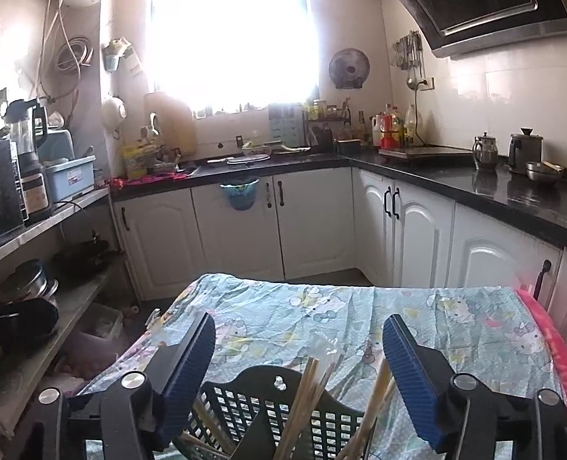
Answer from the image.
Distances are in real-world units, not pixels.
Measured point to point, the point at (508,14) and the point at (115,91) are 2.16 m apart.
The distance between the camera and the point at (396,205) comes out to 1.18 m.
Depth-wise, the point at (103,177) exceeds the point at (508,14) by 0.90 m.
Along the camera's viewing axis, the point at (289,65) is 1.92 m out.
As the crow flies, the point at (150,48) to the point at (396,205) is 1.84 m.
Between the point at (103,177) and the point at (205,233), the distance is 0.77 m.
